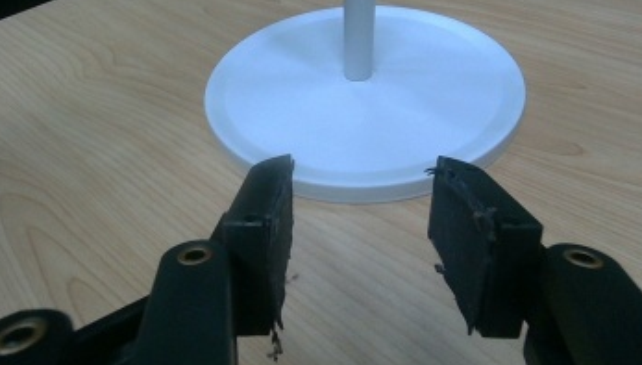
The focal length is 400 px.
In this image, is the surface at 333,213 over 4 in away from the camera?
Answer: Yes.
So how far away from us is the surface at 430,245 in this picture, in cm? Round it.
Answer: ~19 cm.
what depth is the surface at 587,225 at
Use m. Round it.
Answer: ~0.19 m.
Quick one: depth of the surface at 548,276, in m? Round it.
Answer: ~0.07 m.
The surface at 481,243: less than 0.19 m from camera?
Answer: Yes.
